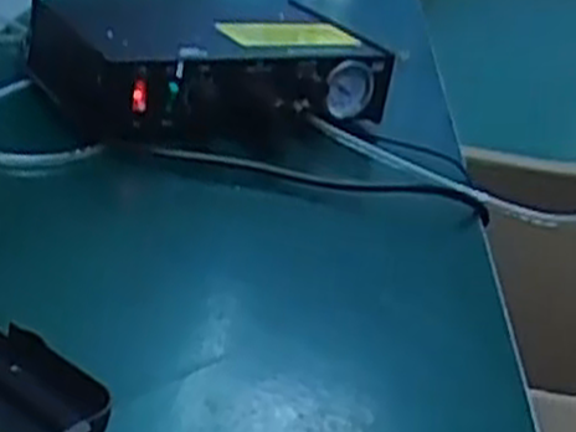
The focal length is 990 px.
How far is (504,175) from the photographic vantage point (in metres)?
1.04

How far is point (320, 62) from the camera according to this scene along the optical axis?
747 millimetres

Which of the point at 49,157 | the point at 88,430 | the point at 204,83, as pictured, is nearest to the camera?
the point at 88,430

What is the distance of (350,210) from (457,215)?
2.84 inches

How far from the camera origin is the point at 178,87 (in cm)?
70.9

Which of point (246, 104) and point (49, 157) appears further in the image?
point (246, 104)

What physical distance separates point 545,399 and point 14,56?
1.617 ft

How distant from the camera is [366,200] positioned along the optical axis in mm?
662

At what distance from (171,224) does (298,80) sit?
160 mm

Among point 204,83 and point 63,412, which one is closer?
point 63,412

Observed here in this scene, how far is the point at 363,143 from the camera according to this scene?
29.20 inches

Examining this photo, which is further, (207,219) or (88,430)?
(207,219)

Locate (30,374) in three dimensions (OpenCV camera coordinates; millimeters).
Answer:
(-107, 66, 406)

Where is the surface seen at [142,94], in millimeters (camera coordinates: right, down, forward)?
(-101, -84, 686)

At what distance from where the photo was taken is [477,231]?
26.87 inches

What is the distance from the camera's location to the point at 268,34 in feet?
2.47

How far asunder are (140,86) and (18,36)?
0.24m

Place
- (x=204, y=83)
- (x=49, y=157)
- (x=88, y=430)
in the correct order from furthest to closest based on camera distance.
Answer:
(x=204, y=83) → (x=49, y=157) → (x=88, y=430)

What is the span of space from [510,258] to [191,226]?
0.741 feet

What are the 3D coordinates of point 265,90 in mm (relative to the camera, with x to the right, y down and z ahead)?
(-17, -92, 728)

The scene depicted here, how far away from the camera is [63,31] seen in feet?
2.44

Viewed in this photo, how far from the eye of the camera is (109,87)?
684mm
